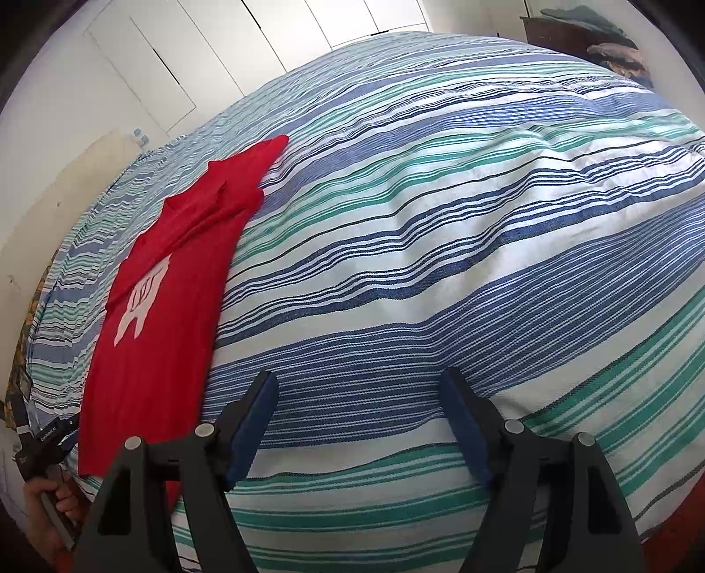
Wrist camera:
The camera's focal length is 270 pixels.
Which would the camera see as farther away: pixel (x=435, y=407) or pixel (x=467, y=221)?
pixel (x=467, y=221)

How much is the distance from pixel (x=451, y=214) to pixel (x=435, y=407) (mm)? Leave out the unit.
106

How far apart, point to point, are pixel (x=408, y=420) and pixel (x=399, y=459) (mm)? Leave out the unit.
16

